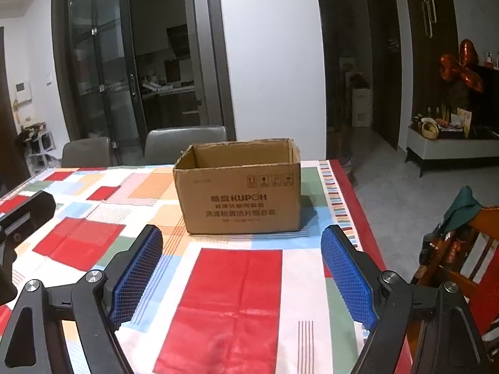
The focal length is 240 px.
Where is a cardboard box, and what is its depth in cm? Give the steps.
Location: (239, 187)
Edge pixels: (177, 191), (300, 184)
Span in pixels = sqrt((300 - 177)^2 + (191 - 184)^2) = 123 px
True span ≈ 23.0 cm
Depth = focal length * true span / span in pixels = 240 * 23.0 / 123 = 44.9 cm
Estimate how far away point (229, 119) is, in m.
1.573
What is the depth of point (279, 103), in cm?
147.5
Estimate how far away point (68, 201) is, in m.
0.666
